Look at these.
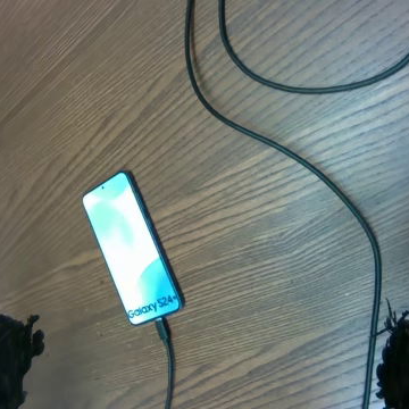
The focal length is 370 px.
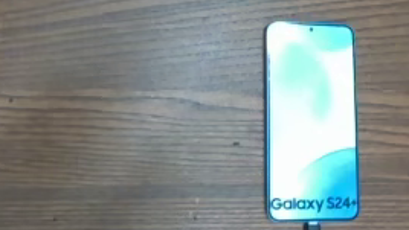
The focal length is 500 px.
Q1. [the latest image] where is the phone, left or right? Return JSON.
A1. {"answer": "right"}

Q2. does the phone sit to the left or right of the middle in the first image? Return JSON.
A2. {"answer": "left"}

